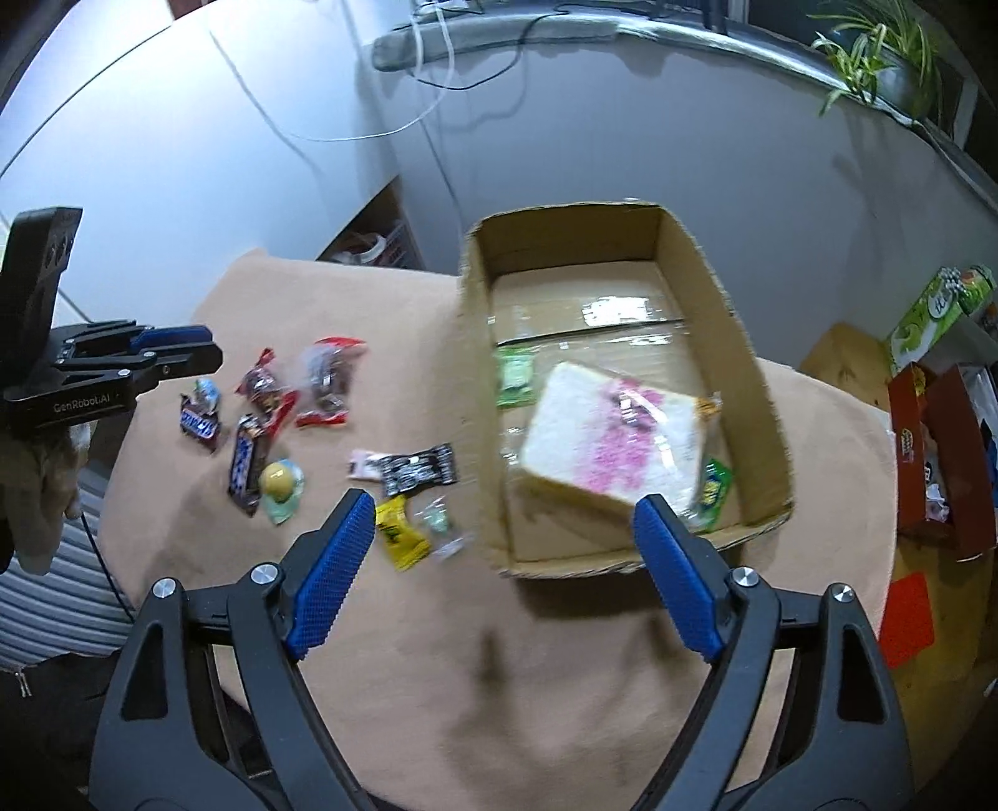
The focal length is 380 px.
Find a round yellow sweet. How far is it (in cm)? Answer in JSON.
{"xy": [280, 480], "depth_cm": 24.8}
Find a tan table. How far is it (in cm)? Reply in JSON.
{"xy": [436, 654], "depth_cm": 19.2}
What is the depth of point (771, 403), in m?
0.175
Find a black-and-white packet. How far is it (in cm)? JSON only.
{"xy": [418, 468], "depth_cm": 24.4}
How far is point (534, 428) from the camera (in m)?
0.214
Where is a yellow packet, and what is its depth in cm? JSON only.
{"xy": [399, 531], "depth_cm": 22.5}
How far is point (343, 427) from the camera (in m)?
0.276
